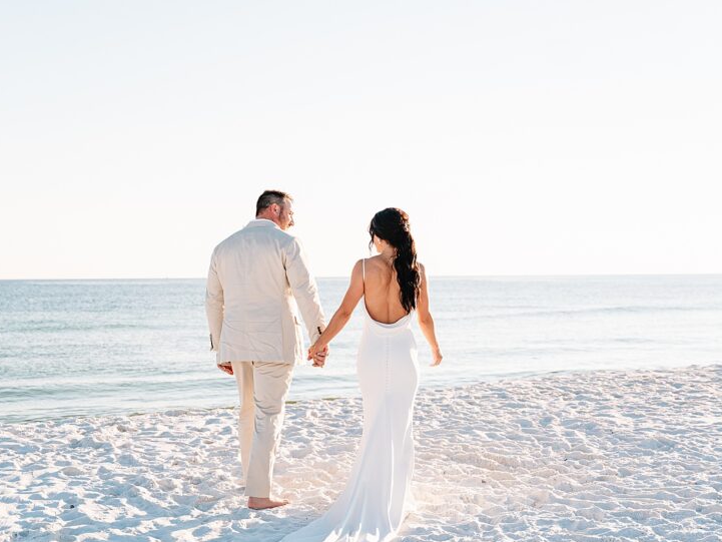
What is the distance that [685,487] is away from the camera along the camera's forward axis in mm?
5772

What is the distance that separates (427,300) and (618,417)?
3949 mm

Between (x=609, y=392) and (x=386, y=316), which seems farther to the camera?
(x=609, y=392)

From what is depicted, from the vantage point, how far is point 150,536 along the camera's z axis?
4964 mm

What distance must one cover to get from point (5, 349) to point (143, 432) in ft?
62.1

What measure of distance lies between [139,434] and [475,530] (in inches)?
172

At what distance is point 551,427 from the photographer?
802cm

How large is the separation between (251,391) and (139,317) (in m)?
34.7

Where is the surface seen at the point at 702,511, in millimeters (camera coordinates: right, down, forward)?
(2299, 1619, 5246)

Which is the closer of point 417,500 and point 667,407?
point 417,500

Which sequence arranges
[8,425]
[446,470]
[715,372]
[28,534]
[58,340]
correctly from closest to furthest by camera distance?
[28,534] < [446,470] < [8,425] < [715,372] < [58,340]

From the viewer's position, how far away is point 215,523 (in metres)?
5.23

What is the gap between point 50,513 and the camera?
5454 mm

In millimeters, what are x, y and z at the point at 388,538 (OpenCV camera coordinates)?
(167, 1647, 4832)

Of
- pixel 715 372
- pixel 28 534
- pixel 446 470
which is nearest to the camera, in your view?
pixel 28 534

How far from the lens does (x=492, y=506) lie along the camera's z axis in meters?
5.53

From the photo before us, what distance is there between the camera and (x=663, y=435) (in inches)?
293

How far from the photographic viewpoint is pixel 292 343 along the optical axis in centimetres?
553

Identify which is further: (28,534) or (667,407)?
(667,407)

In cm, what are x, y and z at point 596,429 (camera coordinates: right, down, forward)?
(235, 158, 783)

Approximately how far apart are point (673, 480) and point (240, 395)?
335 cm

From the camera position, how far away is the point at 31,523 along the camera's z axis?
5.24 metres

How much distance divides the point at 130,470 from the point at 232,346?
1.90 meters
